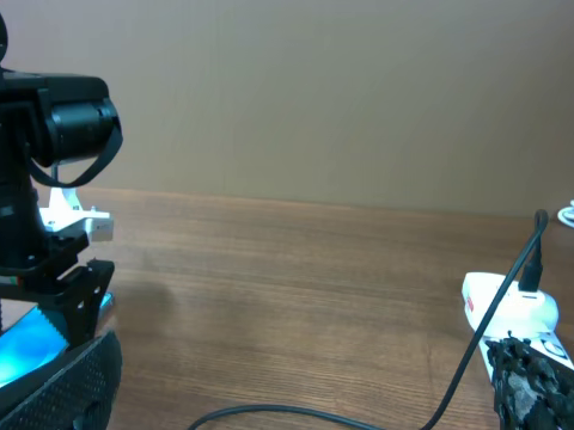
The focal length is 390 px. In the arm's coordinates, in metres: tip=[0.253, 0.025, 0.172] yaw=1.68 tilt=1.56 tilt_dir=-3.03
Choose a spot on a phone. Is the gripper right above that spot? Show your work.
Phone: at (29, 345)
Going straight down, the gripper lands: below the picture
Offset right in the picture: about -0.233 m
Offset up in the picture: about 0.174 m
Picture right, in the arm's axes = (cos(yaw), sin(yaw)) = (cos(1.68), sin(1.68)) = (-0.109, 0.994)
Picture up, in the arm's axes = (-sin(yaw), cos(yaw)) = (-0.994, -0.109)
Move = offset right * picture right + offset up * picture up = -0.233 * (-0.109, 0.994) + 0.174 * (-0.994, -0.109) = (-0.148, -0.251) m
Target = tip + move = (0.253, 0.025) + (-0.148, -0.251) = (0.105, -0.226) m
Length of the move = sqrt((-0.148)^2 + (-0.251)^2) = 0.291 m
Lined up (within 0.02 m)? 0.291 >= 0.02, so no
